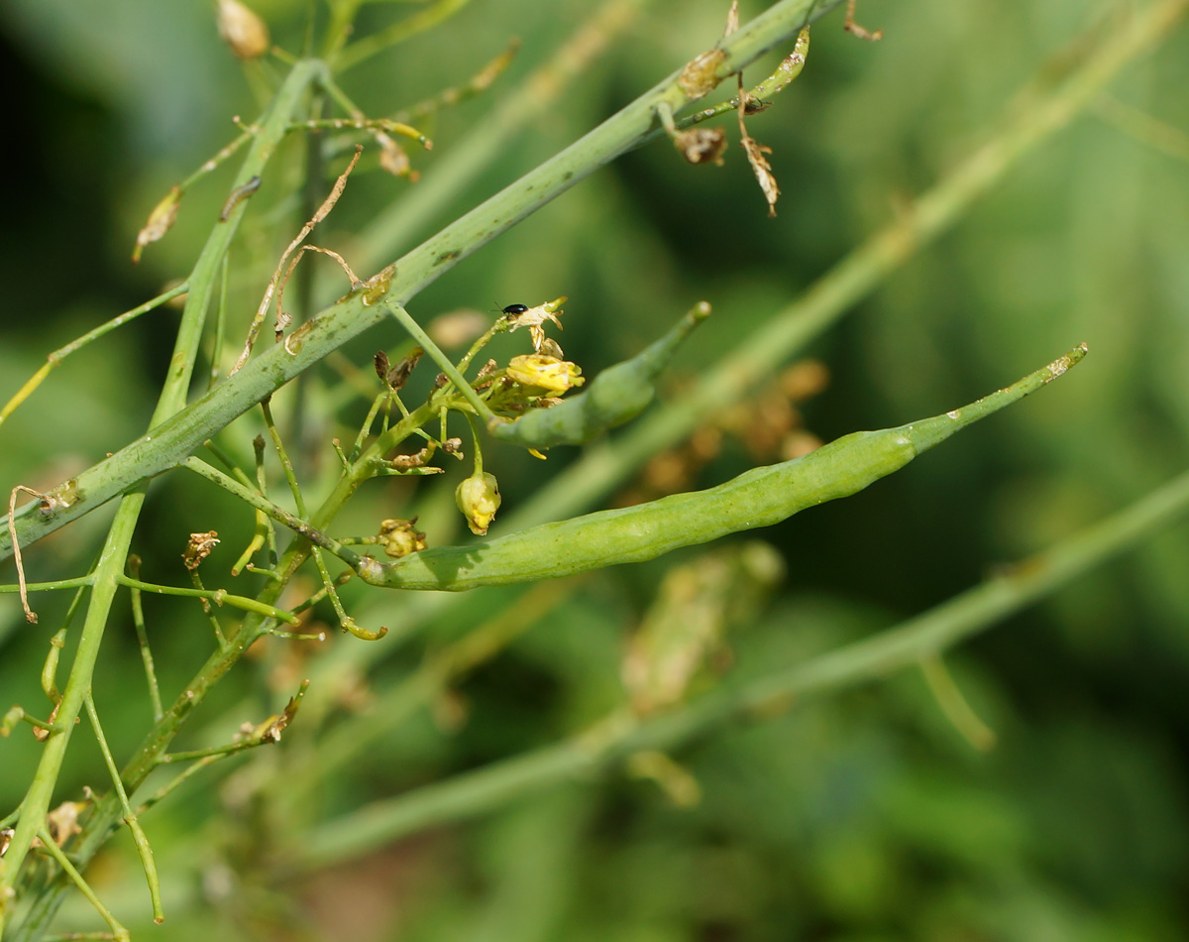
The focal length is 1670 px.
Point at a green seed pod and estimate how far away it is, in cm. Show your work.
Pixel: (691, 511)
Opposite edges: (370, 582), (1083, 350)
Size in pixels = √((1083 − 370)² + (582 − 350)²) = 750 px
Physical size ≈ 6.3 cm
Depth = focal length × physical size ÷ size in pixels = 1670 × 6.3 ÷ 750 = 14.0 cm
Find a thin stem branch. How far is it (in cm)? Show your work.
Pixel: (129, 815)
Opposite edges: (88, 693), (164, 919)
Size in pixels = √((164 − 88)² + (919 − 693)²) = 238 px
Physical size ≈ 2.0 cm
Depth = focal length × physical size ÷ size in pixels = 1670 × 2.0 ÷ 238 = 14.0 cm
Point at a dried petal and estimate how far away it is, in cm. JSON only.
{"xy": [762, 172], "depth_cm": 13.4}
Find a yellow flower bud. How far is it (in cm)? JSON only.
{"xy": [545, 373], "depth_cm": 13.6}
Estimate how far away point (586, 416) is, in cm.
12.8
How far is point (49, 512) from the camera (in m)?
0.137
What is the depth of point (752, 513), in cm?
13.9
